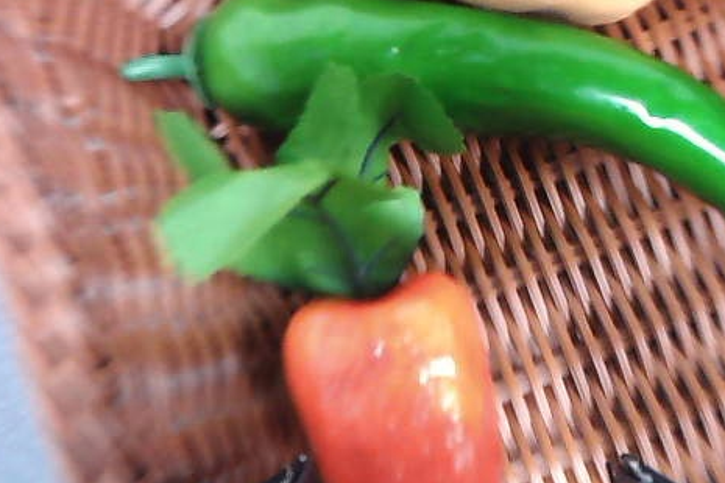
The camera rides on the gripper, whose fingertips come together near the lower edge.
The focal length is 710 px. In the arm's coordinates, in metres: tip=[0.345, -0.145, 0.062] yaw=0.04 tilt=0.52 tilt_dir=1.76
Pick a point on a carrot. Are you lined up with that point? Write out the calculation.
Carrot: at (409, 479)
Spot straight below the gripper: (481, 471)
Offset right in the image ~ -0.012 m
Offset up in the image ~ -0.001 m
Image right, in the arm's axes = (cos(yaw), sin(yaw)) = (cos(0.04), sin(0.04)) = (0.999, 0.040)
Image up, in the arm's axes = (-sin(yaw), cos(yaw)) = (-0.040, 0.999)
Move = offset right * image right + offset up * image up = -0.012 * (0.999, 0.040) + (-0.001) * (-0.040, 0.999) = (-0.012, -0.001) m
Target = tip + move = (0.345, -0.145) + (-0.012, -0.001) = (0.333, -0.146) m
Distance to move = sqrt((-0.012)**2 + (-0.001)**2) = 0.012 m
Lined up (within 0.02 m)? 0.012 < 0.02, so yes
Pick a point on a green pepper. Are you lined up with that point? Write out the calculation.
Green pepper: at (548, 86)
Spot straight below the gripper: (481, 471)
Offset right in the image ~ 0.017 m
Offset up in the image ~ 0.086 m
Image right, in the arm's axes = (cos(yaw), sin(yaw)) = (cos(0.04), sin(0.04)) = (0.999, 0.040)
Image up, in the arm's axes = (-sin(yaw), cos(yaw)) = (-0.040, 0.999)
Move = offset right * image right + offset up * image up = 0.017 * (0.999, 0.040) + 0.086 * (-0.040, 0.999) = (0.014, 0.087) m
Target = tip + move = (0.345, -0.145) + (0.014, 0.087) = (0.359, -0.058) m
Distance to move = sqrt(0.014**2 + 0.087**2) = 0.088 m
Lined up (within 0.02 m)? 0.088 >= 0.02, so no
